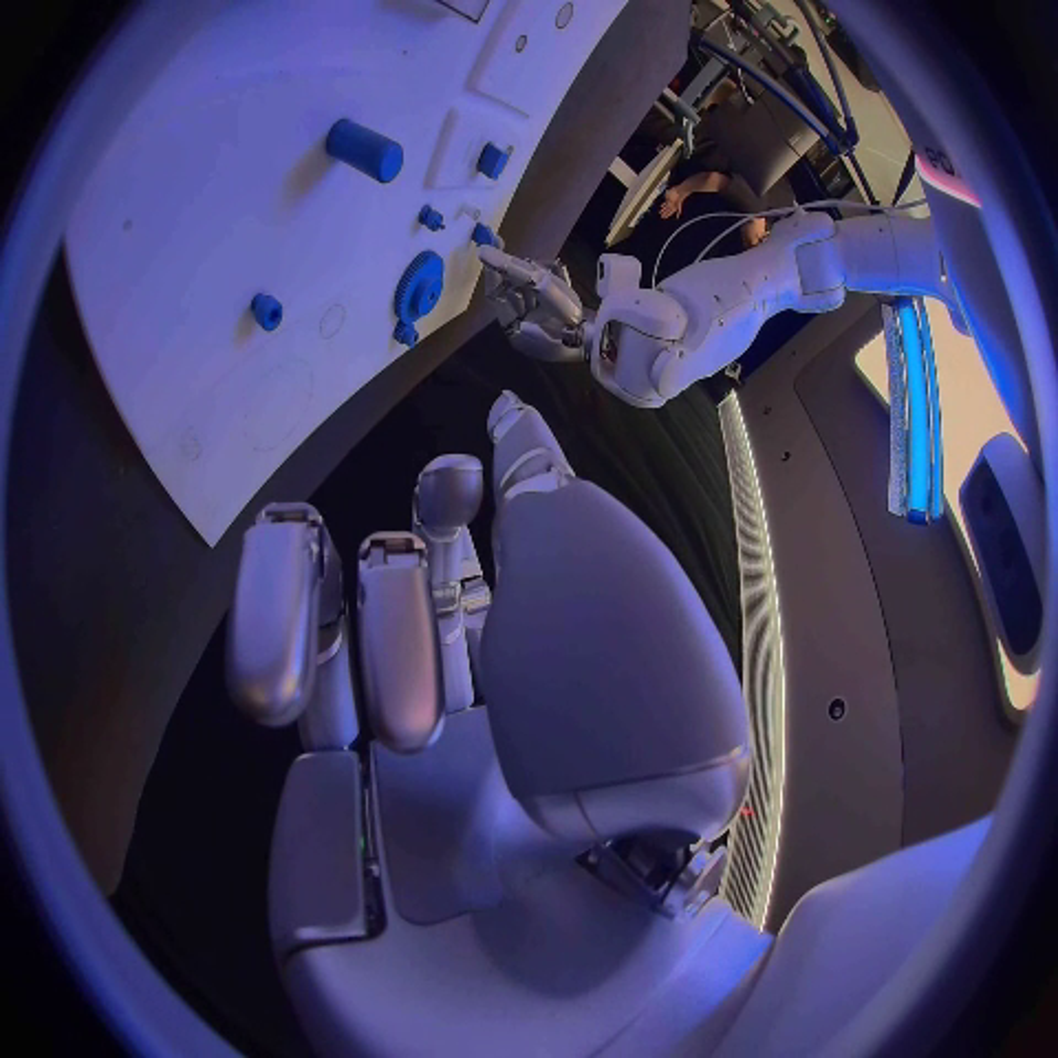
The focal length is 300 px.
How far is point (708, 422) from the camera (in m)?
2.130
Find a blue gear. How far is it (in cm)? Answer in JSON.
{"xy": [419, 287], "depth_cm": 22.4}
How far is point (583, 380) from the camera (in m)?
1.172
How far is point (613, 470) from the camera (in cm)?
106.7
